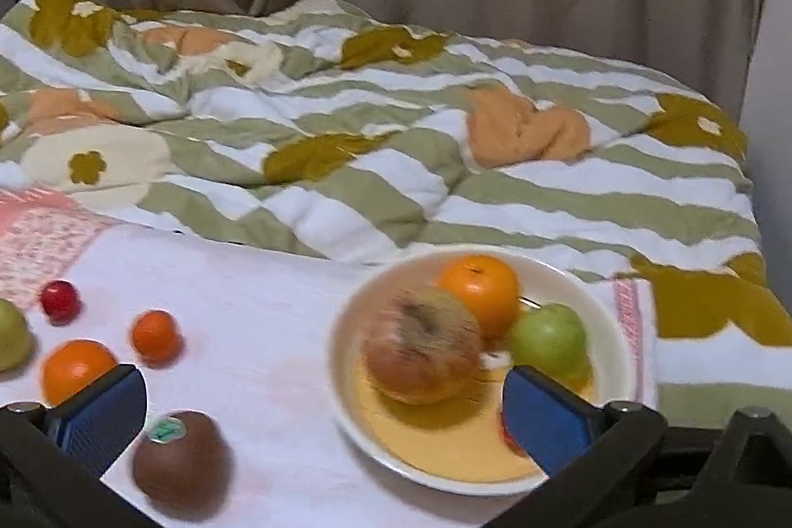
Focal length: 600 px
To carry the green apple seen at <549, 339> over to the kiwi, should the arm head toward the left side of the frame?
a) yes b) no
a)
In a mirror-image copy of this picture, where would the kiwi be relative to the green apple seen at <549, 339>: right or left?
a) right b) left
a)
